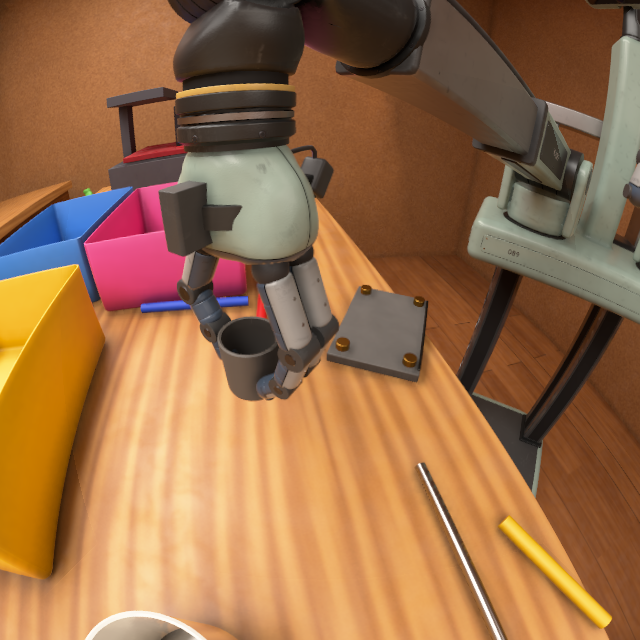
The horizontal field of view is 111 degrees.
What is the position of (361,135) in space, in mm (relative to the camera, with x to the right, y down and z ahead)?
(302, -1344, 2137)

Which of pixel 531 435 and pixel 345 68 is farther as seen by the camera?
pixel 531 435

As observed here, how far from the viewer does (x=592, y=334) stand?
0.737 meters

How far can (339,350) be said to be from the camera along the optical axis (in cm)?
41.8

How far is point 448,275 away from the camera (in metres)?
2.623

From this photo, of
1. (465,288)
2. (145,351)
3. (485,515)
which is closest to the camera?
(485,515)

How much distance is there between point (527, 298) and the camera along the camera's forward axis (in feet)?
7.057

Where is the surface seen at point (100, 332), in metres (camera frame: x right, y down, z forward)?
(-0.322, 0.018, 0.411)

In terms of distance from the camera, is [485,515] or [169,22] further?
[169,22]

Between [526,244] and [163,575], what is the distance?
2.329 feet

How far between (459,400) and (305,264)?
0.970 ft

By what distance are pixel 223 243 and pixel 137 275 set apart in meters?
0.401

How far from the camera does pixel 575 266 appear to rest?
0.486 m

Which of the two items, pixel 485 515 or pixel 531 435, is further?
pixel 531 435

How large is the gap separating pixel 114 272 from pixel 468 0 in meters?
3.043

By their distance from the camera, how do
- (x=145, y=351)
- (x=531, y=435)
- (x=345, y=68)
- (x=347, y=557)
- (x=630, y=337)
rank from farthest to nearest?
1. (x=630, y=337)
2. (x=531, y=435)
3. (x=145, y=351)
4. (x=347, y=557)
5. (x=345, y=68)

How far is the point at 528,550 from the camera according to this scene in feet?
0.672

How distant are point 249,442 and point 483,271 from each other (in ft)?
9.213

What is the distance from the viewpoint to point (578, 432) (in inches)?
52.12

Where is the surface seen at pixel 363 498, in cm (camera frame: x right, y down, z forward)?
(4.0, 16.6, 27.4)

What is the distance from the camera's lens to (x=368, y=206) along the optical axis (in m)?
2.498

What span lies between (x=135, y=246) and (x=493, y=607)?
1.994 feet

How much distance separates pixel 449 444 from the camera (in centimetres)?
32.2
